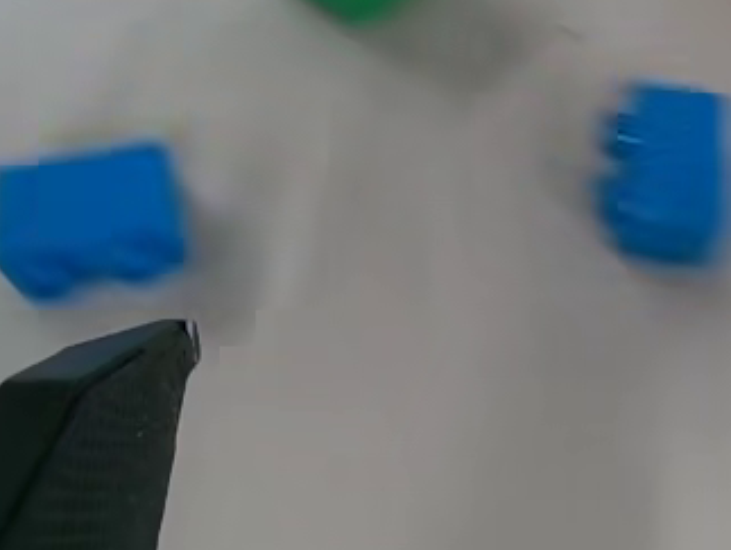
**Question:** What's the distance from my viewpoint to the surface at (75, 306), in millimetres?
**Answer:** 180mm or so.

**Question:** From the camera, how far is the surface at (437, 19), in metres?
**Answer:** I'd estimate 0.215m.

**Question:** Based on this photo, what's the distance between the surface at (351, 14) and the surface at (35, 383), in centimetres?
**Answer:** The distance is about 14.1cm.

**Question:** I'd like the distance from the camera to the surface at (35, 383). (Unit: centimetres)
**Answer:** It's 7.8cm away.

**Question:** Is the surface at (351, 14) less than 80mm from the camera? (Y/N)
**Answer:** N

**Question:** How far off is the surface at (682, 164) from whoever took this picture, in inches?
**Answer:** I'd say 6.6in.

